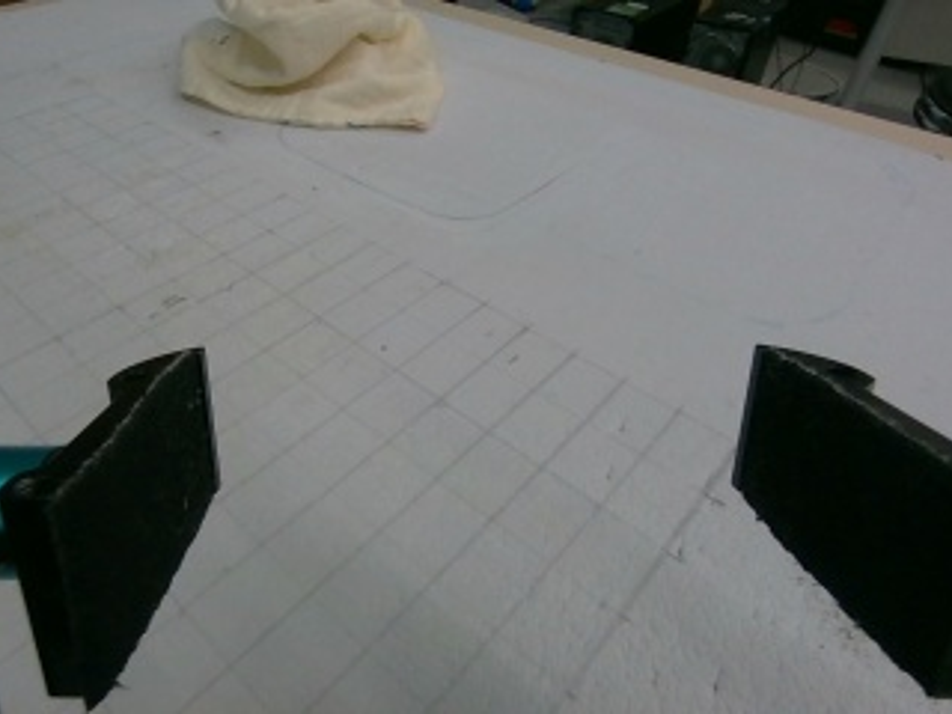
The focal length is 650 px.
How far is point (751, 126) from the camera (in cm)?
35.9
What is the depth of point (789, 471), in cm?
8.9
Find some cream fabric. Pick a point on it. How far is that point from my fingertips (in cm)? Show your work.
Where the fingertips would meet: pixel (458, 394), depth ~ 11.2 cm
Cream fabric: pixel (316, 63), depth ~ 35.5 cm
Ahead = object depth - fingertip depth = 35.5 - 11.2 = 24.3 cm
Right of the fingertips ~ -5.8 cm
Down from the fingertips ~ -16.8 cm
Total distance = sqrt(ahead**2 + right**2 + down**2) = sqrt(24.3**2 + (-5.8)**2 + (-16.8)**2) = 30.1 cm
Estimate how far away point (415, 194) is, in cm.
29.9
